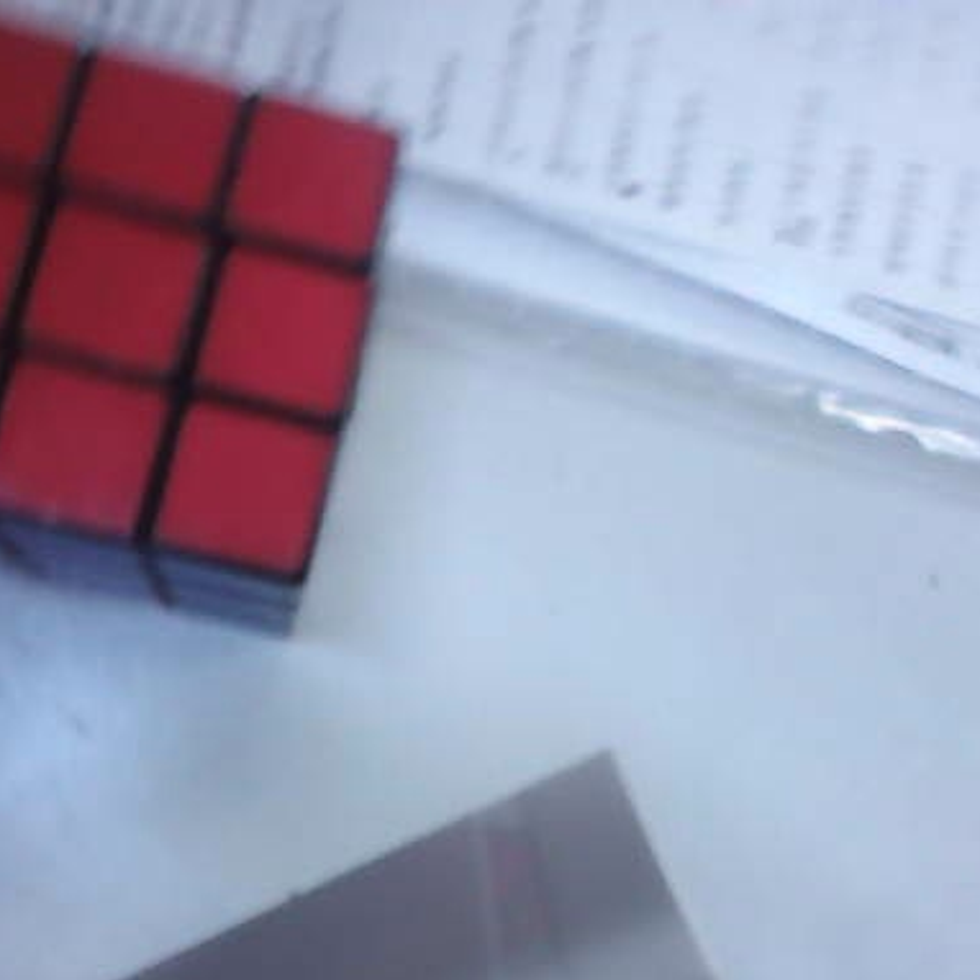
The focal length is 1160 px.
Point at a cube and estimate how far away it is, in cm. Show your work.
Position in the image: (280, 347)
Opposite edges: (211, 316), (360, 353)
Apparent size = √((360 − 211)² + (353 − 316)²) = 154 px
Physical size ≈ 1.7 cm
Distance from the camera = focal length × physical size / apparent size = 1160 × 1.7 / 154 = 12.8 cm
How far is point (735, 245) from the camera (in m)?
0.199
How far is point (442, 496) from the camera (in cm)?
19.4
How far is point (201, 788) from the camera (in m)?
0.183
